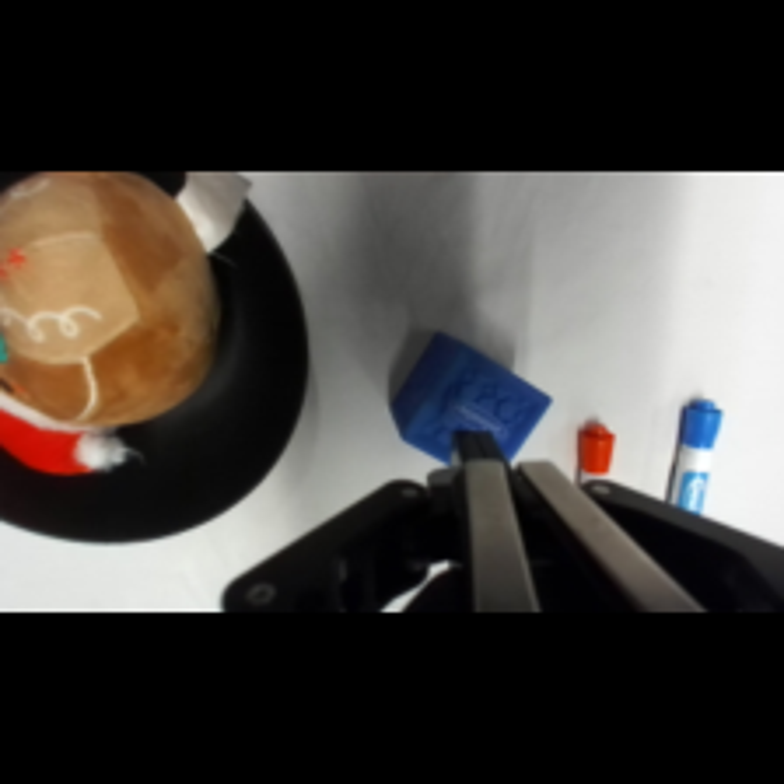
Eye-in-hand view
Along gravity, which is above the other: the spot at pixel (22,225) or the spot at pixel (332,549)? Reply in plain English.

It's the spot at pixel (332,549).

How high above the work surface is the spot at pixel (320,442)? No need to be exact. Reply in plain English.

It's 0cm up.

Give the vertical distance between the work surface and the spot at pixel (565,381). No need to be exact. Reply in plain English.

Its height is 0cm.

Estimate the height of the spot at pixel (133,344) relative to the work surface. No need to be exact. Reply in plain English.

It's 8cm up.

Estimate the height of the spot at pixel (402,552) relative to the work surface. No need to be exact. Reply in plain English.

Its height is 15cm.

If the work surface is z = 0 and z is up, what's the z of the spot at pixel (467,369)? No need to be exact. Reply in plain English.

It's 5cm up.

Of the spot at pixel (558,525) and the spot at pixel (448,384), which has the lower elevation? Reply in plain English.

The spot at pixel (448,384) is lower.

